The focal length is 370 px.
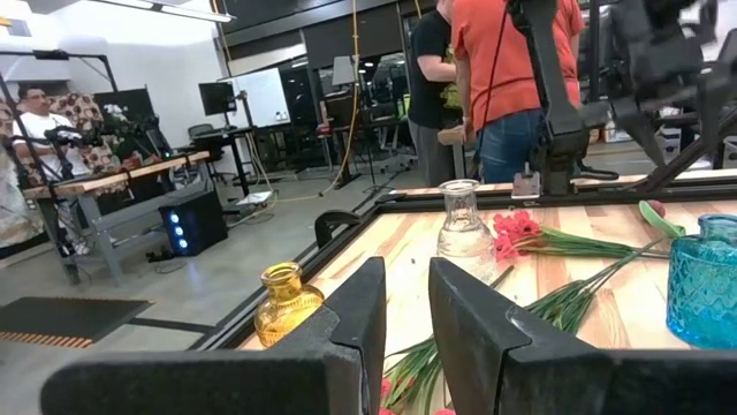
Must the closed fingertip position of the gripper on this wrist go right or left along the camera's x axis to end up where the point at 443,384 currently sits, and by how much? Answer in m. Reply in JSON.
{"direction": "right", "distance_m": 0.053}

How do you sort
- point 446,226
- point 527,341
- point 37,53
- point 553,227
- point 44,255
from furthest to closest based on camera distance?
point 44,255 → point 37,53 → point 553,227 → point 446,226 → point 527,341

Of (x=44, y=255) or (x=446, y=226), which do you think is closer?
(x=446, y=226)

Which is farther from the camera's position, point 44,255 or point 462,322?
point 44,255

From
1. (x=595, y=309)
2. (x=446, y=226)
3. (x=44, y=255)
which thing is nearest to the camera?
(x=595, y=309)

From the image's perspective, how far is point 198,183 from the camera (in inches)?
142.63

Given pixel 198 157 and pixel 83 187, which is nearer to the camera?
pixel 83 187

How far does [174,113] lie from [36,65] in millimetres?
1564

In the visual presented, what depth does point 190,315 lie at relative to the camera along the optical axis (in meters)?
2.323

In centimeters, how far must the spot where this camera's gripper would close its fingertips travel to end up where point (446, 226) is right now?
36.5

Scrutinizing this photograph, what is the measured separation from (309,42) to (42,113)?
3.237 meters

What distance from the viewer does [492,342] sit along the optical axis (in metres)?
0.062

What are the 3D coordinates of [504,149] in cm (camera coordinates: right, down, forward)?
(53.3, -24.8, 149.5)

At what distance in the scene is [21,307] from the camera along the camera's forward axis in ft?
9.505

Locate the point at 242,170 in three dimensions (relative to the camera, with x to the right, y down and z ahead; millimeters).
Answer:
(-1631, -516, 4679)

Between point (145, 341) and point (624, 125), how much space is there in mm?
2459

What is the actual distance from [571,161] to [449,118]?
1469mm

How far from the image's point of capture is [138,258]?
3530mm

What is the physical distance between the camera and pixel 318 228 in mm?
772

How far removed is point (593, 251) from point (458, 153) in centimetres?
167.1

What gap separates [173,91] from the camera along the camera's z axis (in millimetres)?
5025

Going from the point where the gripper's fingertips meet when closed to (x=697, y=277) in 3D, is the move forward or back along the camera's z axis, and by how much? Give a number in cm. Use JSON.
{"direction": "forward", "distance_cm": 19.5}

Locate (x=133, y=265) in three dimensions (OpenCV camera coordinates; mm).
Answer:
(-2167, 494, 3351)

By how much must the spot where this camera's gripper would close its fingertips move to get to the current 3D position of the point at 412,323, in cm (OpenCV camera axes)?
(3.7, 11.0, 31.9)

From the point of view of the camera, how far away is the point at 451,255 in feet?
1.499

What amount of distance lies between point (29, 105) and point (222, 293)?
2.157m

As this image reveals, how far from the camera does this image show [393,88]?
15.217 ft
